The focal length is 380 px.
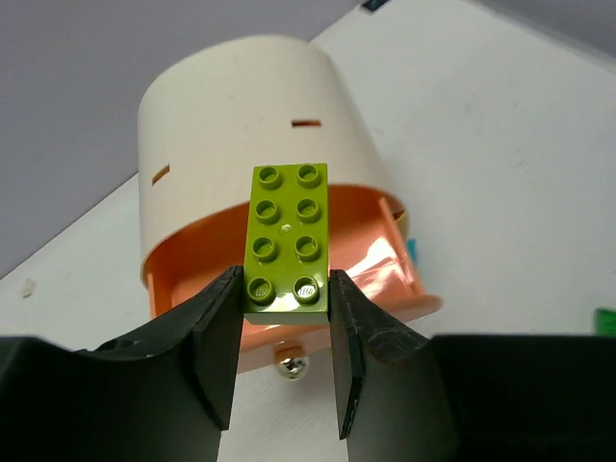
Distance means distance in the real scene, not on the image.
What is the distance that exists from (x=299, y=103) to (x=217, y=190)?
95mm

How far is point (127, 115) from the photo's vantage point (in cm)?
54.3

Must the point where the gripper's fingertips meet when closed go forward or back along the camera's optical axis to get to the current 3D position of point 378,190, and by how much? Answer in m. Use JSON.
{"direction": "forward", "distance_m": 0.118}

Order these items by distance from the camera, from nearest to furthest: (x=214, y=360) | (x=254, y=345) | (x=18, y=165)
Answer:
(x=214, y=360) < (x=254, y=345) < (x=18, y=165)

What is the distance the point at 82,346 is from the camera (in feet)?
1.69

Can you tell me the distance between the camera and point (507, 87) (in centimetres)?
52.5

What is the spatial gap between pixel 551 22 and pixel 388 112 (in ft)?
1.00

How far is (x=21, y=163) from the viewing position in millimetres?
496

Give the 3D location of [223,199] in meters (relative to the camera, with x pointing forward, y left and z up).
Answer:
(0.244, 0.050, 0.023)

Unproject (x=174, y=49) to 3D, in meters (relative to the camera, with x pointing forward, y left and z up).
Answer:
(0.520, 0.175, 0.257)

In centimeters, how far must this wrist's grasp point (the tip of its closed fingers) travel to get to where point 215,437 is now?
6.4

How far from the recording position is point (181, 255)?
311mm

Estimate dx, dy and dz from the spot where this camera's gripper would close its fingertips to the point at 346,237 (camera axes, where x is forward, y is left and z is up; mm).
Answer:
(147, -41, 15)

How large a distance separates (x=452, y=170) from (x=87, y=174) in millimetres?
527

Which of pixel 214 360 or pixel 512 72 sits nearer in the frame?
pixel 214 360

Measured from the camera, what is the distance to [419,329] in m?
0.42

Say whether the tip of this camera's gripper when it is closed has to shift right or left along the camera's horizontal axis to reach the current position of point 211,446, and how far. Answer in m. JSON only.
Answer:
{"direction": "left", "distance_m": 0.018}

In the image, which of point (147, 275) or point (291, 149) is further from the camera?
point (147, 275)

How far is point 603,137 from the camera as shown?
1.522 ft

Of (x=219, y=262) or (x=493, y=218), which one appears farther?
(x=493, y=218)

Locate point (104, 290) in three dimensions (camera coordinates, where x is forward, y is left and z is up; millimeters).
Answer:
(541, 283, -80)

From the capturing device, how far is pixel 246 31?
1.868 feet

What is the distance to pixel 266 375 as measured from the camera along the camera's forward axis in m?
0.44

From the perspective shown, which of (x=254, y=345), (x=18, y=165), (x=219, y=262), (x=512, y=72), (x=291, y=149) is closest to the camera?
(x=254, y=345)

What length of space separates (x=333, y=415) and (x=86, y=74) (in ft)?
1.66

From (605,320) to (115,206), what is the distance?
658 mm

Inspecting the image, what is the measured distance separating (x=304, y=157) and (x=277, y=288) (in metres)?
0.14
